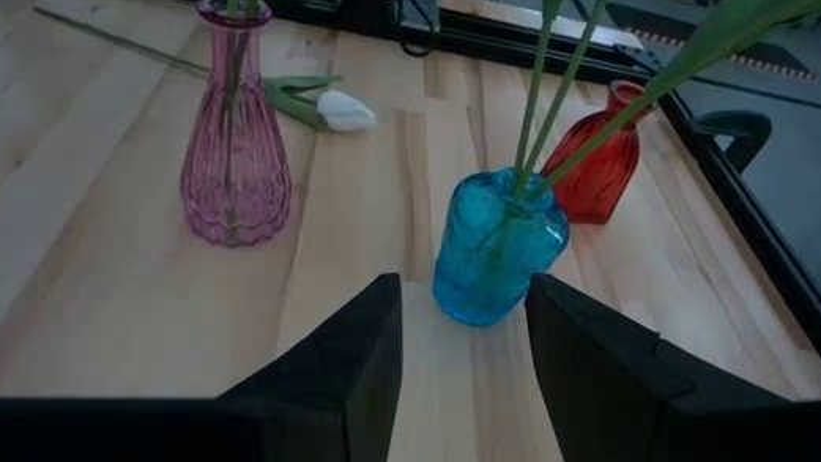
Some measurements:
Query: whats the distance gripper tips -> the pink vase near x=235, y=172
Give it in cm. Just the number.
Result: 22.4
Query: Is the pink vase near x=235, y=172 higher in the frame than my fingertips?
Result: yes
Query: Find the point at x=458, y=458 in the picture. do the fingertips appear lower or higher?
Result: higher
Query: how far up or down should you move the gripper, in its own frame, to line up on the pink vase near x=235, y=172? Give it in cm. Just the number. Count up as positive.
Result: -2.9
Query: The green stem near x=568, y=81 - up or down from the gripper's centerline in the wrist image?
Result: up
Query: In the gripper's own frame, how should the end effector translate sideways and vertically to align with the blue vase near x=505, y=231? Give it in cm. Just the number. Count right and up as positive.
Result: [3.3, -5.1]
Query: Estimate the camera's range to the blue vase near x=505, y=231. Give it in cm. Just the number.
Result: 27.1
